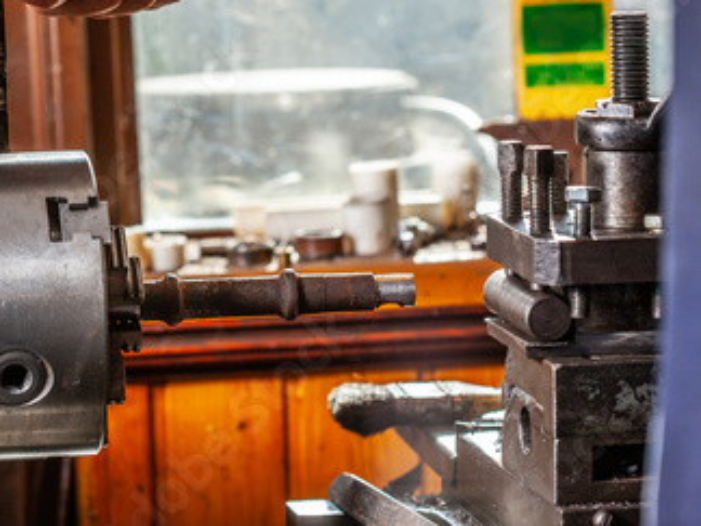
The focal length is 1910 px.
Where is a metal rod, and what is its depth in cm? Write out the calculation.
Pixel: (273, 295)
Edge pixels: (141, 306), (414, 288)
Apparent span = sqrt((414 - 141)^2 + (306 - 288)^2) = 274 px
Real span ≈ 12.2 cm
Depth = focal length * real span / apparent span = 1910 * 12.2 / 274 = 85.0 cm
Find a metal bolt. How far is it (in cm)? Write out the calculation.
Pixel: (628, 57)
Edge pixels: (628, 102), (630, 11)
Apparent span = sqrt((630 - 628)^2 + (102 - 11)^2) = 91 px
Real span ≈ 4.1 cm
Depth = focal length * real span / apparent span = 1910 * 4.1 / 91 = 86.1 cm
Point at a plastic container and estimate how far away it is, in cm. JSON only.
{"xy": [561, 37], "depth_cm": 146.7}
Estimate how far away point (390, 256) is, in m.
1.465
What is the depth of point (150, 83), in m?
1.570
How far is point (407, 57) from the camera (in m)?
1.567
